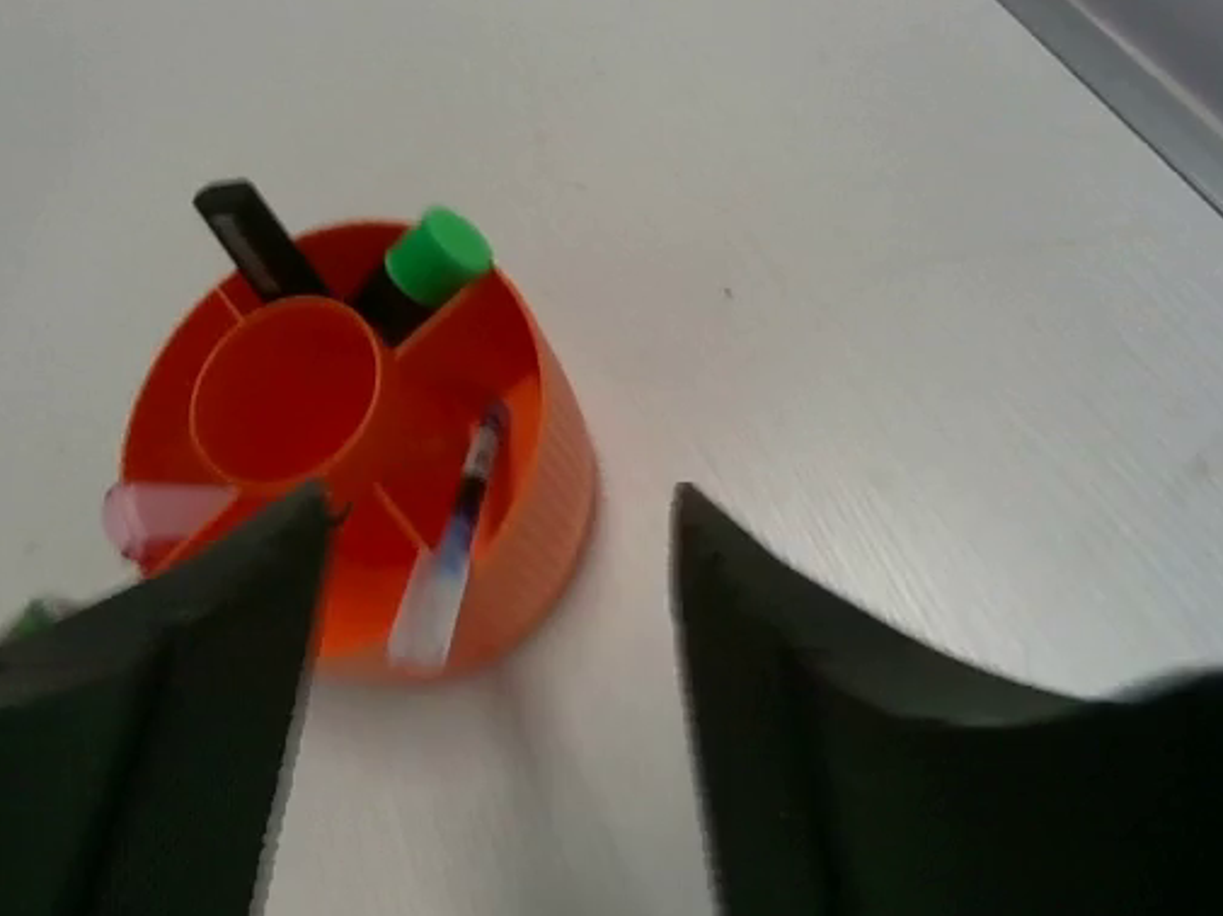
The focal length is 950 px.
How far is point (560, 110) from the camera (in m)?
0.450
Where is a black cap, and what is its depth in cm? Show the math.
Position in the image: (250, 236)
Endpoints: (235, 264), (284, 229)
Span in the image = √((284 − 235)² + (264 − 229)²) = 60 px
Actual span ≈ 2.1 cm
Distance = focal length × actual span ÷ span in the image = 950 × 2.1 ÷ 60 = 33.2 cm
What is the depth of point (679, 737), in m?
0.325
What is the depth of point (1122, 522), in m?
0.313
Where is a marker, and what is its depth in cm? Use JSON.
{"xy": [429, 262], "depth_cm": 30.0}
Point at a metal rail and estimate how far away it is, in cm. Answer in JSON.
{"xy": [1120, 71], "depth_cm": 37.9}
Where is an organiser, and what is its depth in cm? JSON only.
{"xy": [563, 490], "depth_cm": 30.5}
